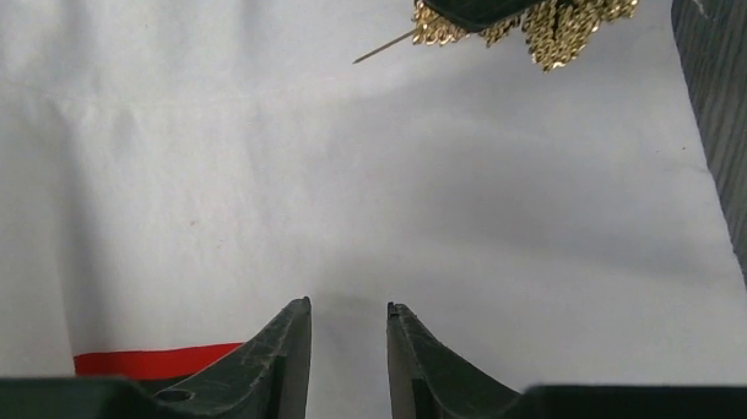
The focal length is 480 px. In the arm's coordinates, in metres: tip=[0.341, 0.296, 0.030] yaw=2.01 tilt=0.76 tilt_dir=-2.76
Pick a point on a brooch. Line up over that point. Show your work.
Brooch: at (563, 14)
Going straight down, the gripper lands at: (346, 307)
Gap right in the image: about 0.032 m
Gap up in the image: about 0.066 m
Image right, in the arm's axes = (cos(yaw), sin(yaw)) = (cos(2.01), sin(2.01)) = (-0.425, 0.905)
Image up, in the arm's axes = (-sin(yaw), cos(yaw)) = (-0.905, -0.425)
Move = gap right * image right + gap up * image up = 0.032 * (-0.425, 0.905) + 0.066 * (-0.905, -0.425) = (-0.073, 0.001) m
Target = tip + move = (0.341, 0.296) + (-0.073, 0.001) = (0.268, 0.297) m
Distance to move = sqrt((-0.073)^2 + 0.001^2) = 0.073 m
Lined up before moving (within 0.02 m)? 0.073 >= 0.02, so no
